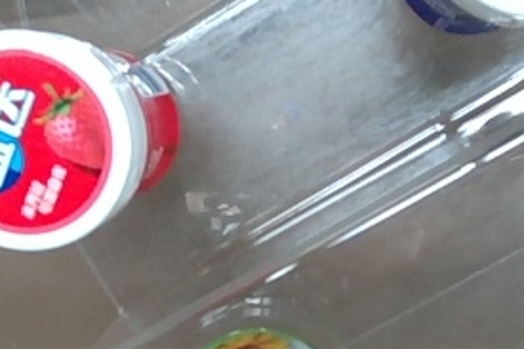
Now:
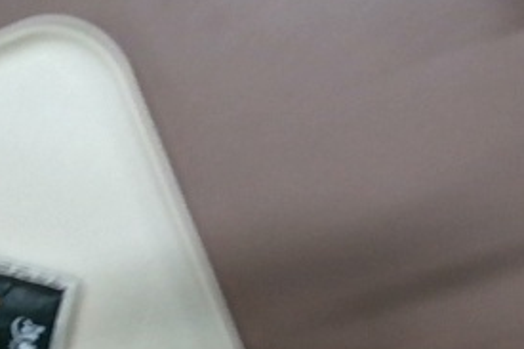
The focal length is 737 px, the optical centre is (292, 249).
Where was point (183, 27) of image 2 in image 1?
out of view
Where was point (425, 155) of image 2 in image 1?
out of view
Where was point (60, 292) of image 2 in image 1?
out of view
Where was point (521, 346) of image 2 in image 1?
out of view
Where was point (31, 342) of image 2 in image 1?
out of view
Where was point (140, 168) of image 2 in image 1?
out of view
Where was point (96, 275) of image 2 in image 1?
out of view
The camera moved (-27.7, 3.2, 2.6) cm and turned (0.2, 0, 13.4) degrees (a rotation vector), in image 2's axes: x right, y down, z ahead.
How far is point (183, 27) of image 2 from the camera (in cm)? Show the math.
Match in image 1: out of view, so can't triangulate
Estimated depth ≈ 31.5 cm
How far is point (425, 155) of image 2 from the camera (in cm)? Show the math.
Match in image 1: out of view, so can't triangulate
Estimated depth ≈ 32.6 cm
